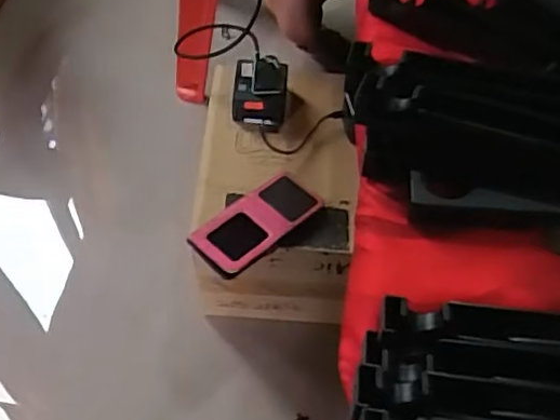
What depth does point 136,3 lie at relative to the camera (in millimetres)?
1499

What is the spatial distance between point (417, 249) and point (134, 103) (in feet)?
3.552

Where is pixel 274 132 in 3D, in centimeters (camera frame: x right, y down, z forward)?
(-0.9, -11.1, 94.1)

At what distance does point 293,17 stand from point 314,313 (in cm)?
66.8

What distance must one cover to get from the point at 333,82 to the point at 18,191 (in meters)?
1.050

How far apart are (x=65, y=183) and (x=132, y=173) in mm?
214

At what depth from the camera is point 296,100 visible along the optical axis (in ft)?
3.316

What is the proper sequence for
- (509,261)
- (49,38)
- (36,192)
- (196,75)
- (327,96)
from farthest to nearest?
(36,192), (49,38), (196,75), (327,96), (509,261)

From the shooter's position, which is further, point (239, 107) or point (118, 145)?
point (118, 145)

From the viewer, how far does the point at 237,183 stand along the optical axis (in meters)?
0.890

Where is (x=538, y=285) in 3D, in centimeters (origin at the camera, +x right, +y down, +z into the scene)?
(16.7, 4.9, 43.1)

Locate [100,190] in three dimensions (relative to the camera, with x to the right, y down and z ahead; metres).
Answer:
(-0.449, -0.049, 1.624)

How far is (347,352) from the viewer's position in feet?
1.399

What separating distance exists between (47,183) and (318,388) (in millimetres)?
1041

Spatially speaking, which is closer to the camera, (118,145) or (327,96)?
(327,96)

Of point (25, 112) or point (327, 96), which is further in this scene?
point (25, 112)

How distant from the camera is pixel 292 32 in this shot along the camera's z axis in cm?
136.1

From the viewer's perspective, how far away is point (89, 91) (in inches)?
55.76

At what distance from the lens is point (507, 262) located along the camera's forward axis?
0.439 metres

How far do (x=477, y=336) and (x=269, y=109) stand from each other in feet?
1.971

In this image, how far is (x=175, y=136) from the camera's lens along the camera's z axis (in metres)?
1.449

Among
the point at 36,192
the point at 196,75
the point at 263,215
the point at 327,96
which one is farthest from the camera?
the point at 36,192

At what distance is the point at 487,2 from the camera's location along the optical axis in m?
0.577
